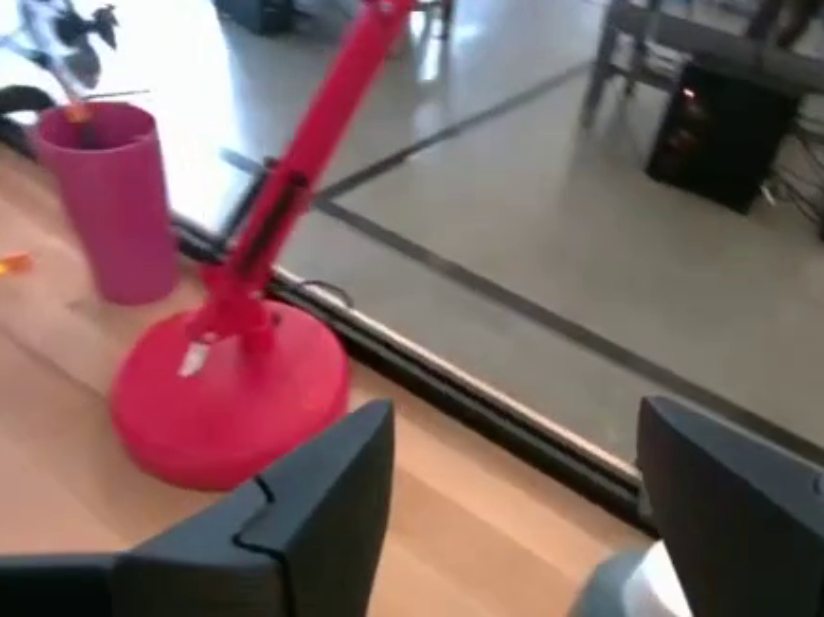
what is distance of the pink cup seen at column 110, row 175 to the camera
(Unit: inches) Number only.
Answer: 15
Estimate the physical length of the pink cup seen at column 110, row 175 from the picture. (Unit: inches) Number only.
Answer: 6
